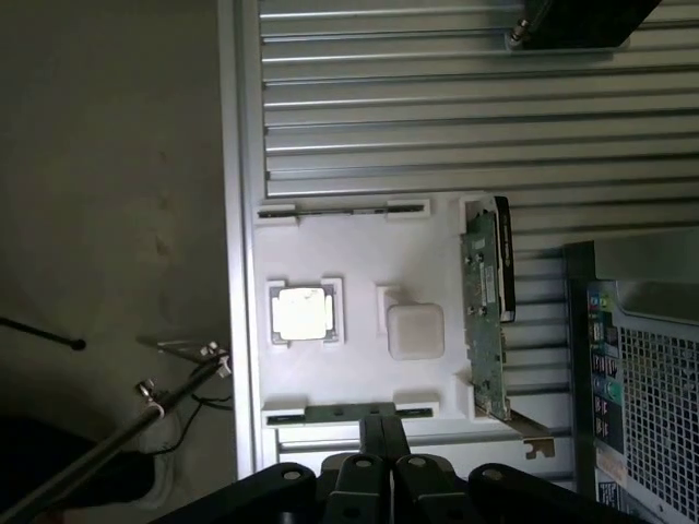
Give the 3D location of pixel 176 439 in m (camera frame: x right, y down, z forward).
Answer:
(-0.490, 0.490, 1.213)

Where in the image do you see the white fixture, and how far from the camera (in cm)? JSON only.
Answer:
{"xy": [360, 257], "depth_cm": 36.9}

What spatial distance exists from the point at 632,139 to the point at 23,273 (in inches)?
58.35

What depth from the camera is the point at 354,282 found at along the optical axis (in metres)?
0.37

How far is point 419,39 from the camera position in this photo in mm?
379

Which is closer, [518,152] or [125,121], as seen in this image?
[518,152]

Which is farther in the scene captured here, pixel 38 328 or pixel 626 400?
pixel 38 328

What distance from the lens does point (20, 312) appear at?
1.23m

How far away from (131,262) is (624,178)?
4.016ft

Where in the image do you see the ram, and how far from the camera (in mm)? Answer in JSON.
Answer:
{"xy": [328, 413], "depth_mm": 355}

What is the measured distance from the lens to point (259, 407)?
377 mm

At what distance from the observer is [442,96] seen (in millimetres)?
379

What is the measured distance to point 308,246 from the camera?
1.213 feet

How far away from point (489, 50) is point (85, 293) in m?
1.26

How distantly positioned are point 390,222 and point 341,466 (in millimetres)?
278

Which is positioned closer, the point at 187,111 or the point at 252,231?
the point at 252,231

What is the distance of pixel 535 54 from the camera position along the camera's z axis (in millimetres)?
379

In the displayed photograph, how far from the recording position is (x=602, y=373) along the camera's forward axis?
34.3cm

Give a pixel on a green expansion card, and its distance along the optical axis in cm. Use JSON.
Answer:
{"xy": [483, 310], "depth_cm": 31.7}

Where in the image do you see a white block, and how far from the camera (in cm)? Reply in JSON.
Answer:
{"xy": [415, 329], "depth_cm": 22.6}

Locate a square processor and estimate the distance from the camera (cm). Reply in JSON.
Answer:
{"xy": [305, 314], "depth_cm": 35.5}

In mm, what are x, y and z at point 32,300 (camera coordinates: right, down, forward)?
(-919, 98, 1235)

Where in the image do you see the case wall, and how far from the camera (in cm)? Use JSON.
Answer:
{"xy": [646, 383], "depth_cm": 29.2}
